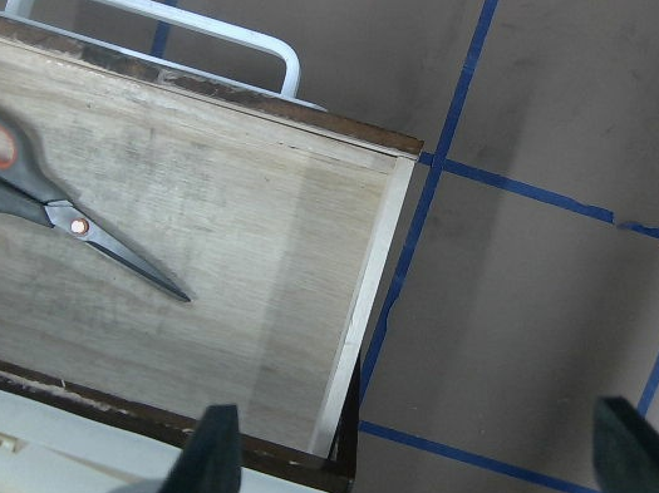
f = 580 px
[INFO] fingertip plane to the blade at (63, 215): 8.1 in
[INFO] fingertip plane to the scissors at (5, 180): 8.0 in
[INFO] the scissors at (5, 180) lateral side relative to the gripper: Left
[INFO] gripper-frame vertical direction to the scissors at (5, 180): Up
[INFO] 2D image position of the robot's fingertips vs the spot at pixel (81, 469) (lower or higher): Higher
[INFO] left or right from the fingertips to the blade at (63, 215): Left
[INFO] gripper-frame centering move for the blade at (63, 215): 8.0 in to the left / 1.2 in up
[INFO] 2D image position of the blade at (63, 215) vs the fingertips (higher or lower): Higher
